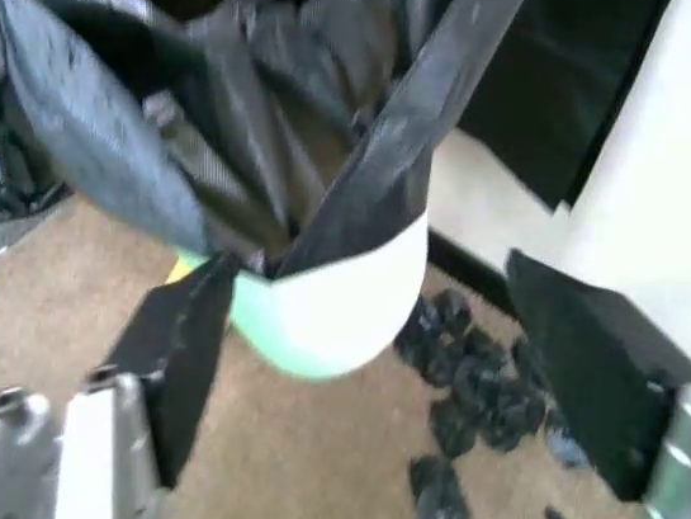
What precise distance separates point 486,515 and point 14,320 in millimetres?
680

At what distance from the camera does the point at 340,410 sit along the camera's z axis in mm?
562

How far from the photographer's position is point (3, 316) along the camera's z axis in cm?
57.8

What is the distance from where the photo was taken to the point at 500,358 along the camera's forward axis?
1.998ft

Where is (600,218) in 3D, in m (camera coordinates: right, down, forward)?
(0.303, -0.036, 0.499)

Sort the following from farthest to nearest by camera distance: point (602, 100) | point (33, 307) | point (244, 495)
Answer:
point (33, 307), point (244, 495), point (602, 100)

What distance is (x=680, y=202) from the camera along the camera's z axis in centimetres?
44.2

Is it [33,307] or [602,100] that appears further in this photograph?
[33,307]

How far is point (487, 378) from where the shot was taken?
58.8cm

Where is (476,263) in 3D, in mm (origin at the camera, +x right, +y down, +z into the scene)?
(203, 4, 649)

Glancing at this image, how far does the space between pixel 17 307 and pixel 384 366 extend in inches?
21.87

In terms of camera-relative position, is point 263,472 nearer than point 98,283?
Yes

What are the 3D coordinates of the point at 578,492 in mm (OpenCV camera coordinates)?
(276, 207, 490)

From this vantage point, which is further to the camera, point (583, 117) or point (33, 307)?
point (33, 307)

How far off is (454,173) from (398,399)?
252 millimetres

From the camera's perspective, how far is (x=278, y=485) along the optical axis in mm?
493

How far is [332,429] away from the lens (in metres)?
0.544

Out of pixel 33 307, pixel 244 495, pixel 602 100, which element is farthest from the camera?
pixel 33 307

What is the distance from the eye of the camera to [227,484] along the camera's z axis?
48.6 cm

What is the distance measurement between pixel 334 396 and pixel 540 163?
340 millimetres

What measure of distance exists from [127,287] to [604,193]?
0.661m

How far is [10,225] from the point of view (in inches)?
26.17

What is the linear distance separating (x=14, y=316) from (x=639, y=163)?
32.59 inches
